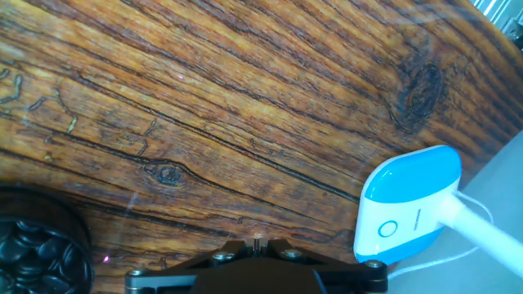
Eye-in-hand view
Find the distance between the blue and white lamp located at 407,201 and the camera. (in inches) About 18 in.
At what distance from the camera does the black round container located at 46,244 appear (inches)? About 11 in.
